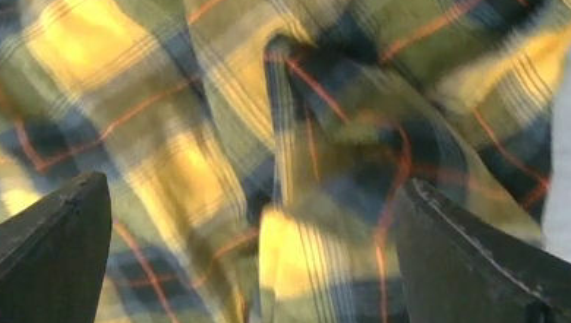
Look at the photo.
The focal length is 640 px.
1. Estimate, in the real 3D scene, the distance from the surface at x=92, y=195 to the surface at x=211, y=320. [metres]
0.26 m
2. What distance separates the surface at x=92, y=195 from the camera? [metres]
0.13 m
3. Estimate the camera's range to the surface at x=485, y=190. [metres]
0.26 m
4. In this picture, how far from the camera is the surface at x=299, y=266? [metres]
0.29 m
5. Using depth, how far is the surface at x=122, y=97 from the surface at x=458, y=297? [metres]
0.26 m
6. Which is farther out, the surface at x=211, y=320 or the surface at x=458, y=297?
the surface at x=211, y=320
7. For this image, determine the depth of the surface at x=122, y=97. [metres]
0.33 m
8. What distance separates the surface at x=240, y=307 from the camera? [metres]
0.37 m
